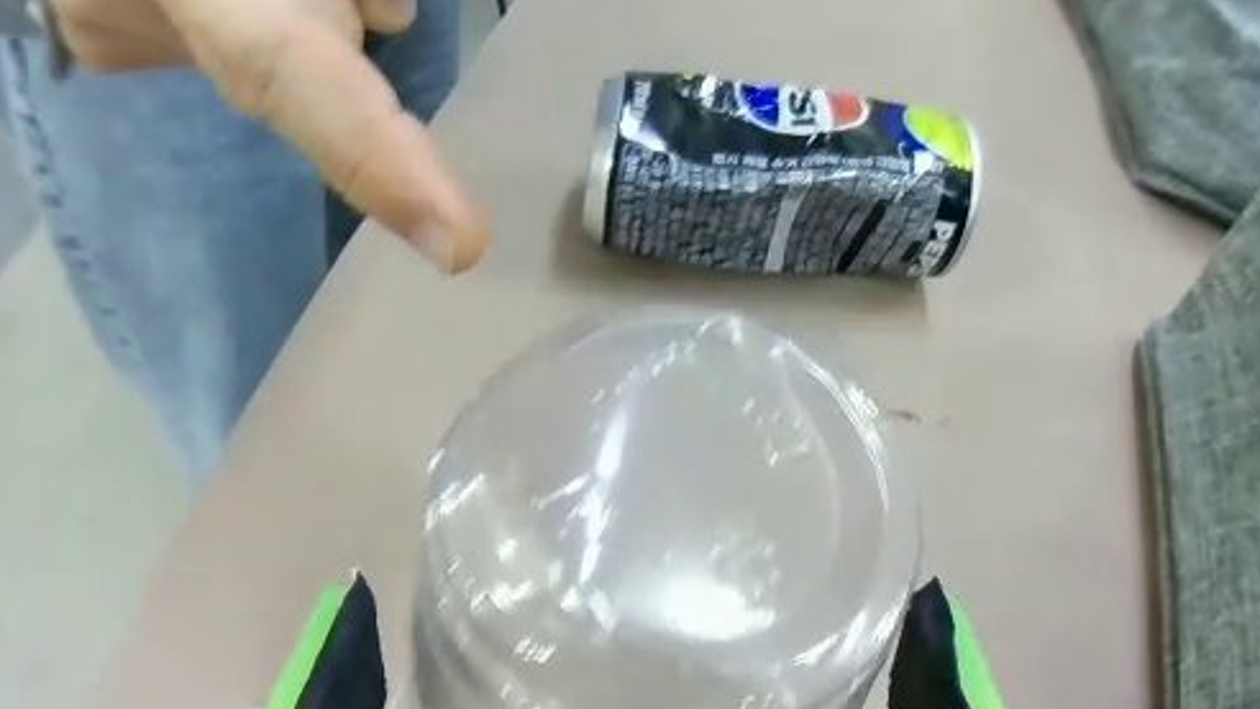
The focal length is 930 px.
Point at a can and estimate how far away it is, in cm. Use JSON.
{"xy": [738, 175], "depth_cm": 24.5}
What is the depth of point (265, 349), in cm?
56.2
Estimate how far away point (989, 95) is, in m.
0.360
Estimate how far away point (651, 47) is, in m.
0.353
